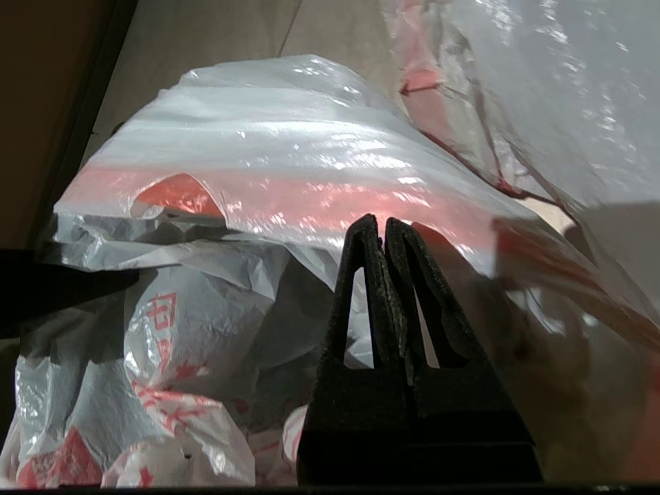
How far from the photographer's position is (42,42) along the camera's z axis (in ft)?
2.01

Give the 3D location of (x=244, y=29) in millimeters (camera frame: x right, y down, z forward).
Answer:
(-108, -274, 561)

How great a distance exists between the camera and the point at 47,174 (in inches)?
26.51

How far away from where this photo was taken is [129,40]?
2.245 ft

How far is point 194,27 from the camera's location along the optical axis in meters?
0.61

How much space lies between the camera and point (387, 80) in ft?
1.45

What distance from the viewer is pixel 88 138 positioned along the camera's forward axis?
70.5 cm

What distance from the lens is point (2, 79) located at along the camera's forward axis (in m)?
0.59

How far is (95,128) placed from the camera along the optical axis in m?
0.70

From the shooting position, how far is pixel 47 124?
65.1 cm
